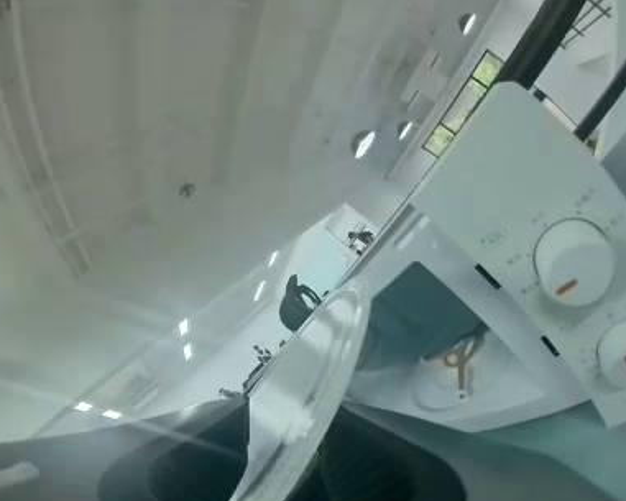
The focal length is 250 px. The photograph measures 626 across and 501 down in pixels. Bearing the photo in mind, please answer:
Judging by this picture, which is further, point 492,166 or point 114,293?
point 114,293

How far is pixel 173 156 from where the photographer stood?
7.917ft

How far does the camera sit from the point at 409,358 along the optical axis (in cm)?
45.1

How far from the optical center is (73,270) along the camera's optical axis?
192.3 cm

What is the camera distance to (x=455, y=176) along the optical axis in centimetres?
11.6

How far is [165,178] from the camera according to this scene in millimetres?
2433

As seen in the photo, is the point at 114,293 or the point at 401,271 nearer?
the point at 401,271

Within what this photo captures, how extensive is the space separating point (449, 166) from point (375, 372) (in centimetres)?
42.3

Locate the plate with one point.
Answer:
(298, 395)

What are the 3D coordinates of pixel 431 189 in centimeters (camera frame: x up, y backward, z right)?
(3.2, -12.6, 6.2)

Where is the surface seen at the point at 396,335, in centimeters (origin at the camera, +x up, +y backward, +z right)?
(-17.9, -50.4, 18.2)

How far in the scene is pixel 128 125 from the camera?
1903 millimetres

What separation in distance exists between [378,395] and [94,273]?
2937mm

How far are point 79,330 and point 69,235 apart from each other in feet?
3.26

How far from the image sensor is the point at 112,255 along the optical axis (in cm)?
220.5

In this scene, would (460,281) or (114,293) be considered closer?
(460,281)

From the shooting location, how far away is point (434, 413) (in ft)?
0.88

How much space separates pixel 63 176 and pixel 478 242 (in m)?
2.81
